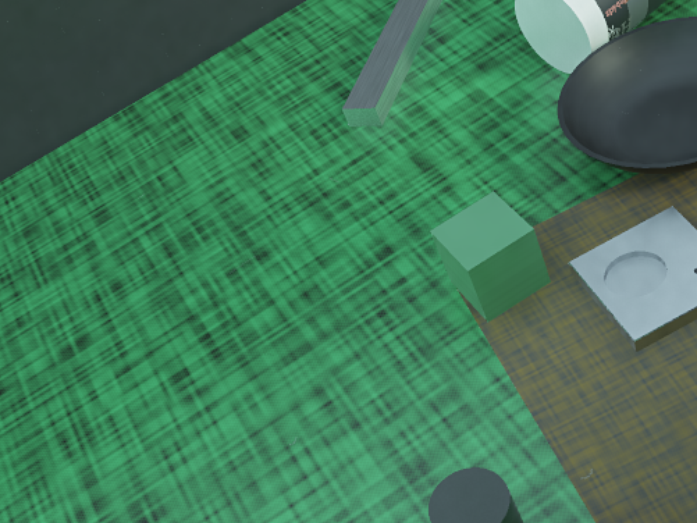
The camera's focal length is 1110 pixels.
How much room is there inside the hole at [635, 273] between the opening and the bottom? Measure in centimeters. 0.4 centimeters
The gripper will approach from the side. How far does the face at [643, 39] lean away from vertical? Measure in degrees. 33 degrees
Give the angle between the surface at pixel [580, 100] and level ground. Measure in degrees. 51 degrees
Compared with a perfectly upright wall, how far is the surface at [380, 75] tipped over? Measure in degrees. 89 degrees
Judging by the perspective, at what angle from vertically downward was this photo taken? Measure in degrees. 49 degrees
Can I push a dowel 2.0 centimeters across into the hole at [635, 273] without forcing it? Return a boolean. true
